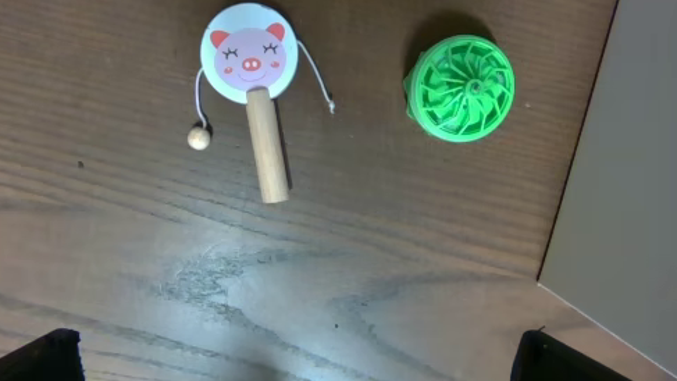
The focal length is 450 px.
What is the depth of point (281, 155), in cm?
23.9
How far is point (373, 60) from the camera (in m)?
0.24
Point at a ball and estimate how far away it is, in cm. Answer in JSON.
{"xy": [199, 136], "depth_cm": 23.9}
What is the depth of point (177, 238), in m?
0.26
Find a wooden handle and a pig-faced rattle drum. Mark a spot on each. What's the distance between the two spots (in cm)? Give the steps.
Wooden handle: at (262, 106), depth ≈ 23.1 cm
Pig-faced rattle drum: at (249, 42), depth ≈ 22.8 cm
Offset in the image plane ≈ 3.3 cm
Depth offset = 23.1 - 22.8 = 0.3 cm
Straight-line distance = √(offset in the image plane² + depth offset²) = √(3.3² + 0.3²) = 3.3 cm
